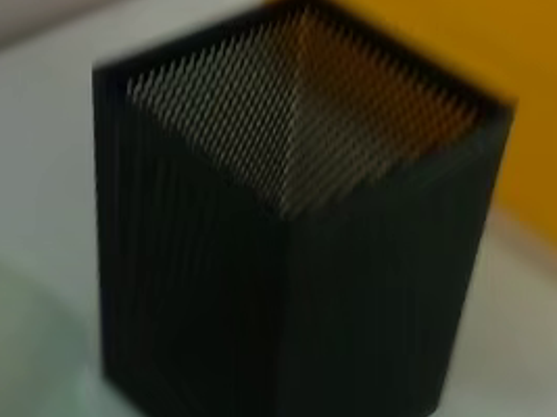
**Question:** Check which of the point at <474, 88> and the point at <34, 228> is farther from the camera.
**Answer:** the point at <34, 228>

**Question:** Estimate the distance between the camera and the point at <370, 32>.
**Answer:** 13.0in

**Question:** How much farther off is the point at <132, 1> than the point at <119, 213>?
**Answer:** 8.7in

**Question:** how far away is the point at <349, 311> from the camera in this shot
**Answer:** 11.9in

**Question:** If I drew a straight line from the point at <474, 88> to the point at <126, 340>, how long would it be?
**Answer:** 4.5in

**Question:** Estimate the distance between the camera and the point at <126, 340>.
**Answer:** 13.6in

